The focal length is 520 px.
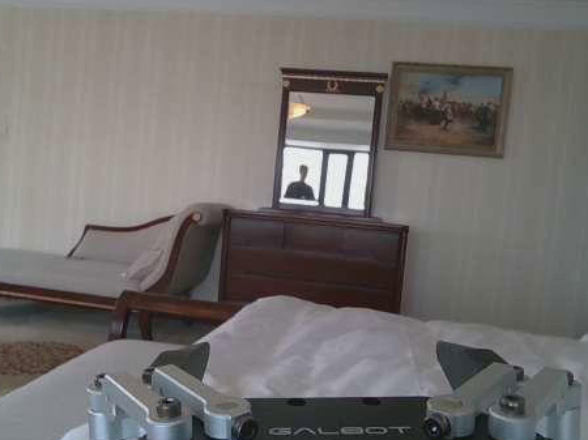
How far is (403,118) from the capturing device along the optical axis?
3.533 meters

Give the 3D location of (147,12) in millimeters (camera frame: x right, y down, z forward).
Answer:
(-1070, -1512, 3781)

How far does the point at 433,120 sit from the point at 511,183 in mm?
674

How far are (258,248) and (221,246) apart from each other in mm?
348

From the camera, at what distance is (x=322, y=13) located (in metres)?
3.609

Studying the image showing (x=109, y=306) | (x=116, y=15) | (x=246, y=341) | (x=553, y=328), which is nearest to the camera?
(x=246, y=341)

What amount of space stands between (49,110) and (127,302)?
2.688 m

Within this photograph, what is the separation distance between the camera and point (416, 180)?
353.6 centimetres

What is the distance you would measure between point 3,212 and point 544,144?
13.014 ft

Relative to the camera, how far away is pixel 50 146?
3.896 meters

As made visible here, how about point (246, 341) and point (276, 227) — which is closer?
point (246, 341)

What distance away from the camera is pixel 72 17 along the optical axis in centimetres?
386.1

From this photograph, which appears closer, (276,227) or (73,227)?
(276,227)

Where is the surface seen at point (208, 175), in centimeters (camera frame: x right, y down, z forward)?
(-61.7, -31.9, 373.3)

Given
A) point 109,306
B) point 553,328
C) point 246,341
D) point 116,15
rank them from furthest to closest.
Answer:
point 116,15 → point 553,328 → point 109,306 → point 246,341

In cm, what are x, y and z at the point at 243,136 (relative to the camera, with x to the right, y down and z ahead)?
(-35.8, -59.4, 369.3)

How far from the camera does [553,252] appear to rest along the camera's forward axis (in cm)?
341.6

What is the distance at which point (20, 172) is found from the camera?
12.899 ft

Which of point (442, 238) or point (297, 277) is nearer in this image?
point (297, 277)

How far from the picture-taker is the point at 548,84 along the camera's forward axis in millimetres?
3410

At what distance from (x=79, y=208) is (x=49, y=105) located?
31.98 inches

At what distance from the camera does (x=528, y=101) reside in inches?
134.98

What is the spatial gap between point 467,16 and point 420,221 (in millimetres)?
1411
